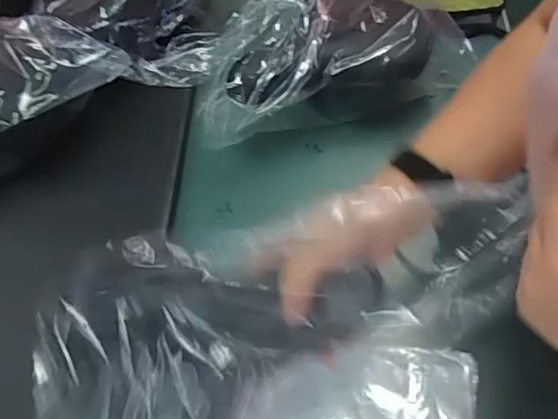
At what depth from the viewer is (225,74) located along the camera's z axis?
2.182ft

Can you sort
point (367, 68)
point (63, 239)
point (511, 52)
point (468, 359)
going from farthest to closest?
point (63, 239), point (367, 68), point (468, 359), point (511, 52)

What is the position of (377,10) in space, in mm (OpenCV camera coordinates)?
(116, -232, 549)

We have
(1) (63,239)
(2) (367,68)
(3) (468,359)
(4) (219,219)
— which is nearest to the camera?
(3) (468,359)

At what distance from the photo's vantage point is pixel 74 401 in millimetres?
351

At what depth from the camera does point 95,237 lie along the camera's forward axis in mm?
679

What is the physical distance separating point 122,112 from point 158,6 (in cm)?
14.5

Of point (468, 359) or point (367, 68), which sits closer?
point (468, 359)

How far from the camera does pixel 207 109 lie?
662 millimetres

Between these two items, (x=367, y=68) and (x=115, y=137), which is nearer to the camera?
(x=367, y=68)

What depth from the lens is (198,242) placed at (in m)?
0.597

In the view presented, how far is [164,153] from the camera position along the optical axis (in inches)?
27.54

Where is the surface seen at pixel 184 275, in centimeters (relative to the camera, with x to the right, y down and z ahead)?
(-6.2, 4.4, 35.3)

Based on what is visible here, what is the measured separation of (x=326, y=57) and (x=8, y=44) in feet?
1.185

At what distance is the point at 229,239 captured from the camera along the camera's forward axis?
0.595 metres

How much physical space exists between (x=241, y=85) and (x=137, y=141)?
222mm

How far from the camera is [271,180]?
2.002 ft

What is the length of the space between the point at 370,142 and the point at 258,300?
35.1cm

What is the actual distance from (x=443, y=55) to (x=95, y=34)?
41.5cm

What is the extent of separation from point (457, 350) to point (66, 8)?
0.597 meters

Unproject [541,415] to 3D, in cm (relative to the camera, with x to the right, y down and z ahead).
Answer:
(24.5, 19.0, 44.3)

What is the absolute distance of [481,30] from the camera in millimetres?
650

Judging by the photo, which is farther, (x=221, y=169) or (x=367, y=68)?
(x=221, y=169)
